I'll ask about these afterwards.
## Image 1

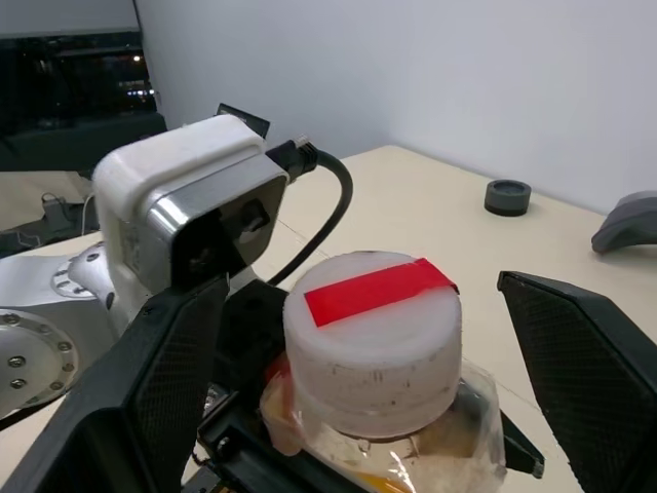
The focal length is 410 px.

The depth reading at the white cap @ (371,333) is 8.1 centimeters.
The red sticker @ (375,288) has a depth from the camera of 9.2 centimeters.
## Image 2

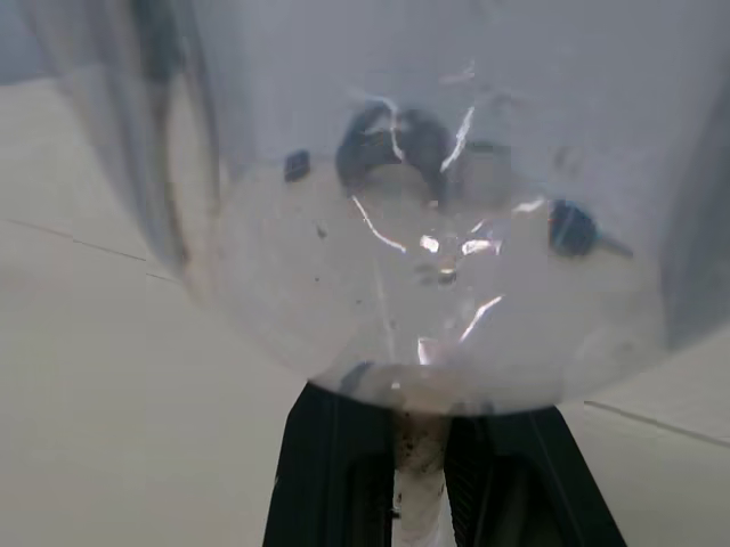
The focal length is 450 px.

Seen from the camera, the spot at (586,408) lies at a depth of 17.3 centimeters.
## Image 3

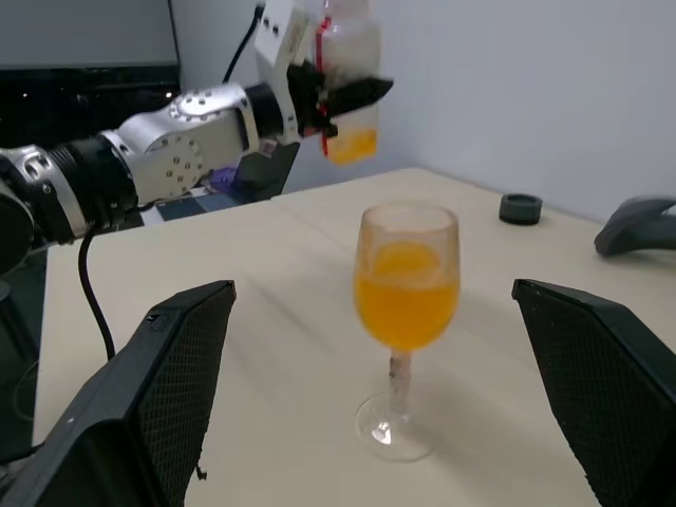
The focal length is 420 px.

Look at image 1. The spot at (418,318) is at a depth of 8.4 centimeters.
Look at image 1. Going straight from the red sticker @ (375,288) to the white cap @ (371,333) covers 1.3 centimeters.
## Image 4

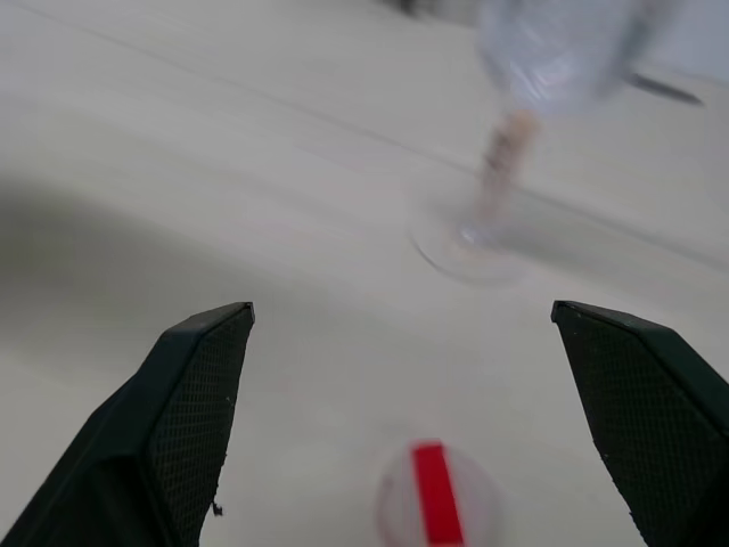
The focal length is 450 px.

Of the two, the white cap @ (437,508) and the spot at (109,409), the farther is the white cap @ (437,508).
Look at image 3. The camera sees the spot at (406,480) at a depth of 27.3 centimeters.
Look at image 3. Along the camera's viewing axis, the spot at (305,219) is 68.7 centimeters out.
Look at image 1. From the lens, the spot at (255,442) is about 12.0 centimeters away.
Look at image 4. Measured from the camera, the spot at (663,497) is 6.7 centimeters away.
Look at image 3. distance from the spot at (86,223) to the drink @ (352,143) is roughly 24.6 centimeters
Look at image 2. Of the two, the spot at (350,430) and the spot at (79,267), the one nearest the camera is the spot at (350,430).
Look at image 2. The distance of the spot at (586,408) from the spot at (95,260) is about 27.3 centimeters.
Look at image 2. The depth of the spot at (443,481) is 7.9 centimeters.
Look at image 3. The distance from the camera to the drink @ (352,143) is 41.3 centimeters.
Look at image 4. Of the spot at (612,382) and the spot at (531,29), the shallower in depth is the spot at (612,382).
